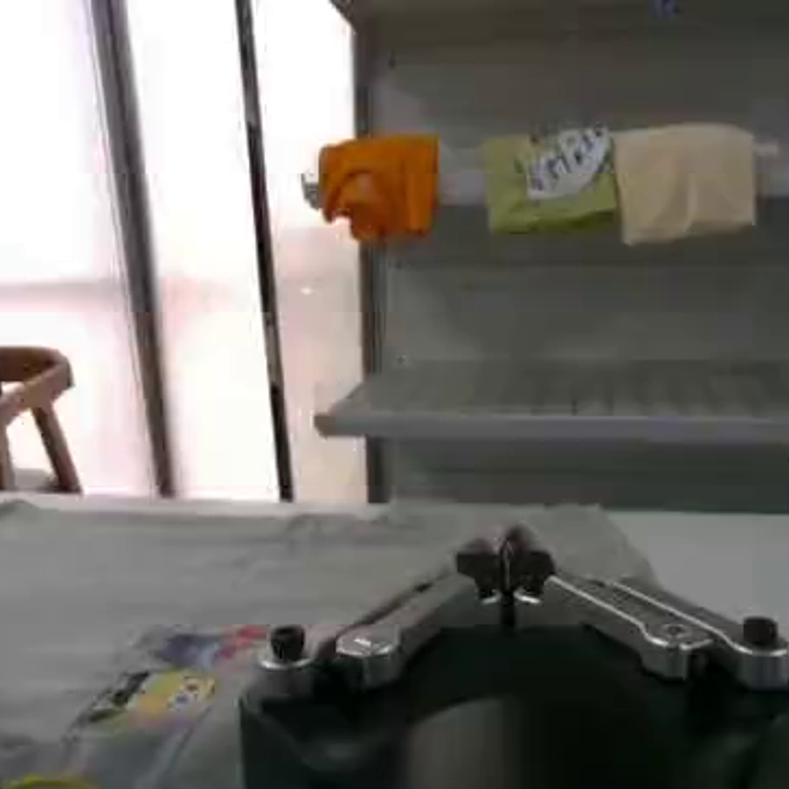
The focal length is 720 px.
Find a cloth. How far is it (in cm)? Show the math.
Location: (683, 165)
Endpoints: (619, 188), (755, 174)
Apparent size = √((755 - 619)² + (188 - 174)²) = 137 px
Real size ≈ 18.9 cm
Depth = focal length · real size / apparent size = 720 · 18.9 / 137 = 99.3 cm
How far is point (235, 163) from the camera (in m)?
1.73
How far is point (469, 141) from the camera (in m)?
1.44
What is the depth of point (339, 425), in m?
1.18
